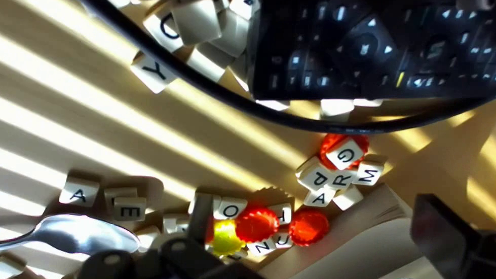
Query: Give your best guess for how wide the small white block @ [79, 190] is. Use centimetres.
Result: Close to 1.8 centimetres.
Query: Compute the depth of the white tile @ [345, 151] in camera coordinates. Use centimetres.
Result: 23.5 centimetres.
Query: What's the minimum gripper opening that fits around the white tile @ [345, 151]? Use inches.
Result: Best guess: 0.8 inches.
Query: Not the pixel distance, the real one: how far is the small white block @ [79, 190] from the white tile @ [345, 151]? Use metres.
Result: Roughly 0.163 metres in a straight line.
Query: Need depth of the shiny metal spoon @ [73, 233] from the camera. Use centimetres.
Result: It's 23.1 centimetres away.
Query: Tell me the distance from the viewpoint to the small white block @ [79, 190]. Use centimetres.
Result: 21.8 centimetres from the camera.
